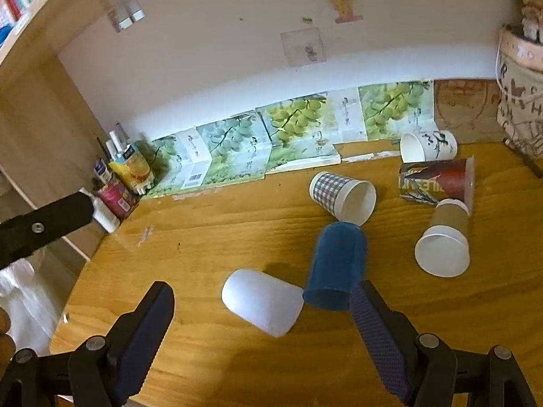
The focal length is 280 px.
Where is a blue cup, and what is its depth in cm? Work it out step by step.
Position in the image: (340, 248)
Opposite edges: (327, 310), (350, 223)
Span in the image = sqrt((350 - 327)^2 + (310 - 223)^2) = 90 px
Real span ≈ 11.0 cm
Distance from the camera = focal length * real span / span in the image = 280 * 11.0 / 90 = 34.2 cm
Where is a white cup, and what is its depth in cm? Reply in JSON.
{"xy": [431, 146], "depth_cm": 37.1}
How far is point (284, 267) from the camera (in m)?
0.394
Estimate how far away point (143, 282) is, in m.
0.469
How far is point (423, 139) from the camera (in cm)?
37.3
